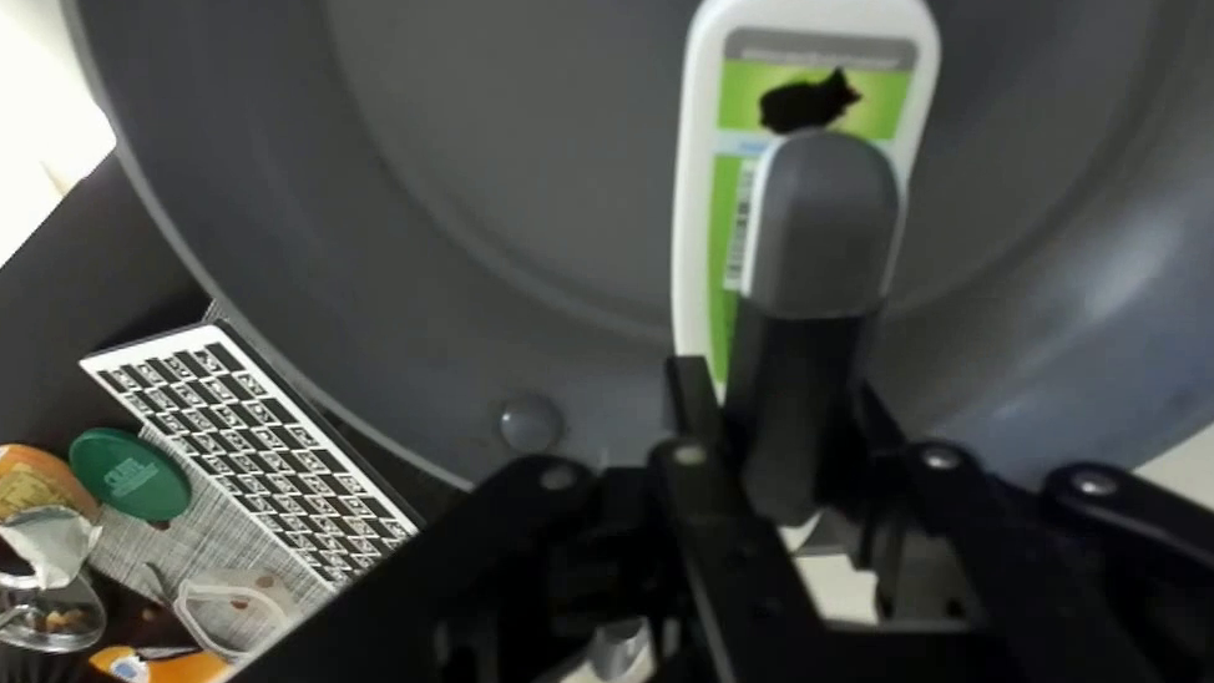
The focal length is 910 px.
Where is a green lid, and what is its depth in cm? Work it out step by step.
Position in the image: (127, 474)
Endpoints: (72, 443), (187, 507)
Size in pixels = sqrt((187 - 72)^2 + (507 - 443)^2) = 132 px
Physical size: about 9.0 cm
Distance from the camera = focal length * physical size / size in pixels = 910 * 9.0 / 132 = 62.0 cm
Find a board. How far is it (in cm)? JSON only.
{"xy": [252, 440], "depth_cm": 54.2}
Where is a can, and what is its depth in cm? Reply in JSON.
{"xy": [38, 476], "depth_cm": 65.5}
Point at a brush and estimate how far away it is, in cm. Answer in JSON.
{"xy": [749, 91], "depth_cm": 15.0}
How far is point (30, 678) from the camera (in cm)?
93.1
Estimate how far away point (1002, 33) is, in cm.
17.0
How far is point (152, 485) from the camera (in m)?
0.662
